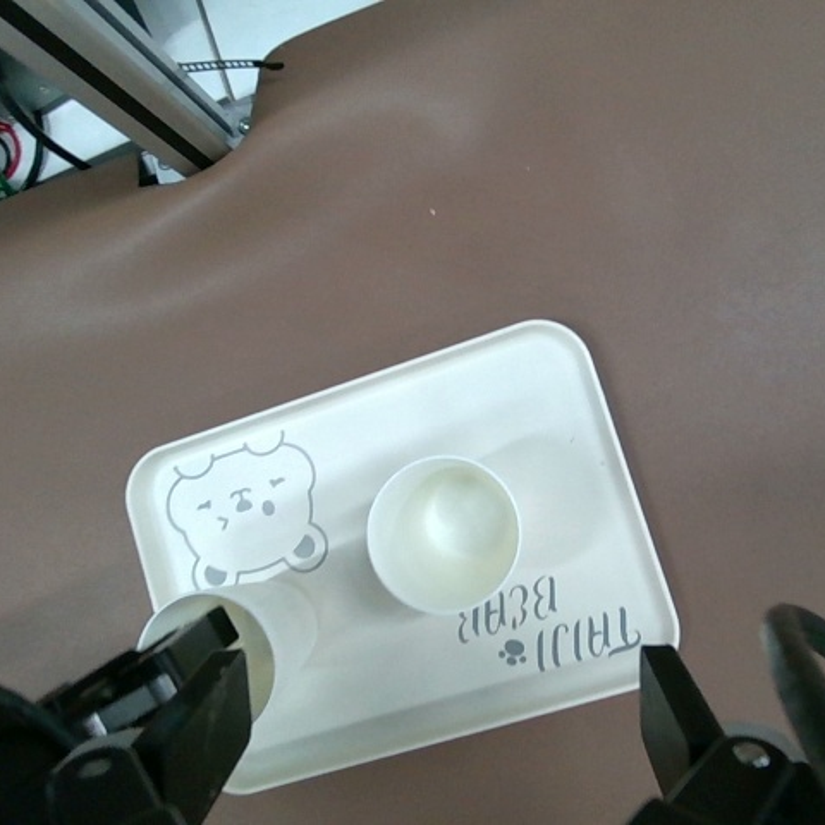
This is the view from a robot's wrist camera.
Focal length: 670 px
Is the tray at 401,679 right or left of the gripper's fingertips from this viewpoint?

Left

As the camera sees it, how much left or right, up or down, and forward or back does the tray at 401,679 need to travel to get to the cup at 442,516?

1.0 inches to the right; 3.9 inches up; 0.0 inches forward

